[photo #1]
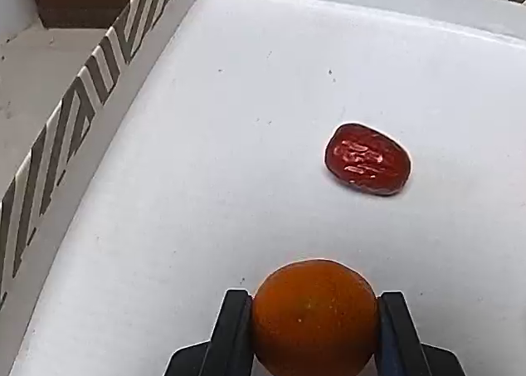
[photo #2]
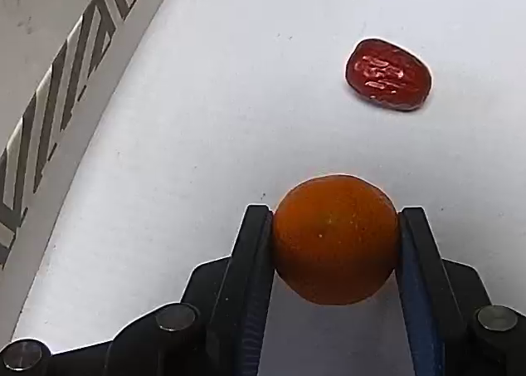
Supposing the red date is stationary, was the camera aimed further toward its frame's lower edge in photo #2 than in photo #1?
Yes.
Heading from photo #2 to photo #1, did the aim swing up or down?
Up.
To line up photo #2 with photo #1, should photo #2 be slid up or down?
Down.
